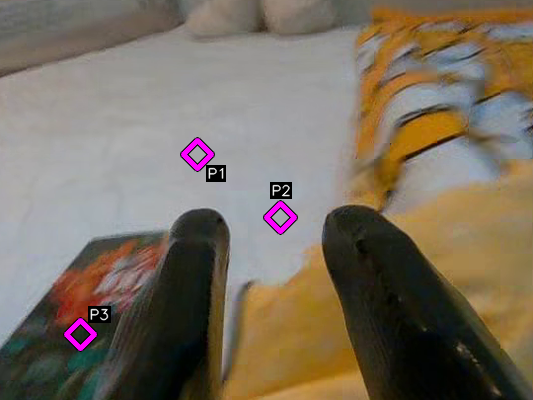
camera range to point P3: 27 centimetres
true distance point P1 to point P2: 20 centimetres
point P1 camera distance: 54 centimetres
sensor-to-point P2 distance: 39 centimetres
